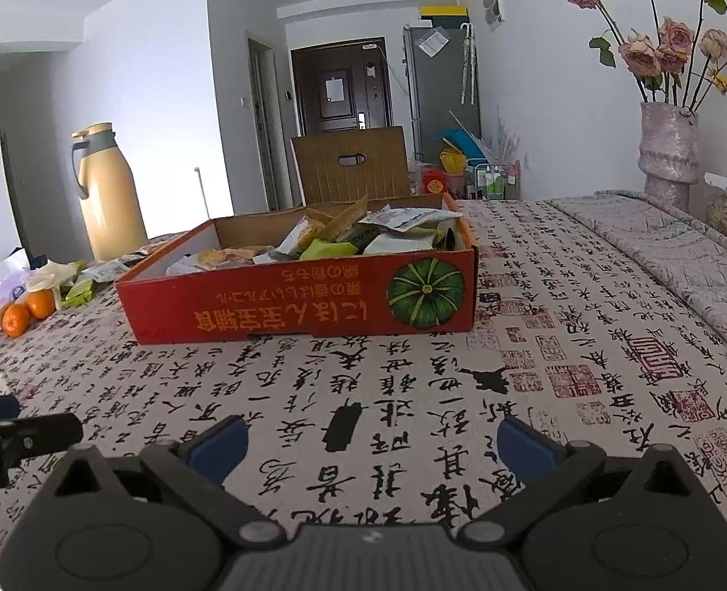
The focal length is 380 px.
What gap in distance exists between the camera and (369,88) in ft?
14.09

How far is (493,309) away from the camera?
1.074 ft

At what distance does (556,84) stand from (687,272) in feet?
4.25

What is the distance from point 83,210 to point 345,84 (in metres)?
4.41

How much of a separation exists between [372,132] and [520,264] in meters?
1.03

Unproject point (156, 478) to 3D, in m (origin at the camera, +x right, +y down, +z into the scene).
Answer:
(-0.046, 0.039, 0.068)

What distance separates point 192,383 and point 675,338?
1.328ft

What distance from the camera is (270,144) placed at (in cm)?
378.3

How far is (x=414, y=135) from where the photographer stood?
3021 millimetres

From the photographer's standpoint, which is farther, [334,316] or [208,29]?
[208,29]

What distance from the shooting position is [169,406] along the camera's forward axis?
0.814 ft

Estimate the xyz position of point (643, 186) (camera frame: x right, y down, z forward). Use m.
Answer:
(0.738, -0.311, 0.791)

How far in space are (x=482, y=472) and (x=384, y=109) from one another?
15.983 feet

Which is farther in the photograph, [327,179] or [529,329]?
[327,179]

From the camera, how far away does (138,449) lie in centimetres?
20.8

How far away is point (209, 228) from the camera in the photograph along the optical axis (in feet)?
1.64

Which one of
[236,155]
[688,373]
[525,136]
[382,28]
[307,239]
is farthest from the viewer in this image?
[382,28]

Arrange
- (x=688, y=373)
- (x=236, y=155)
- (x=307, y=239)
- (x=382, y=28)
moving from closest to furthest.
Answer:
(x=688, y=373)
(x=307, y=239)
(x=236, y=155)
(x=382, y=28)

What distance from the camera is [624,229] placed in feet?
1.69

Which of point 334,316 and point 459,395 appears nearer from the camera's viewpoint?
point 459,395

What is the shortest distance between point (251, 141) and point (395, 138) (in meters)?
2.40

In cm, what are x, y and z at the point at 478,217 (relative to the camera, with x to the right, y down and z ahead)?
(19.5, -13.6, 62.8)

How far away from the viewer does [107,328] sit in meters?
0.39
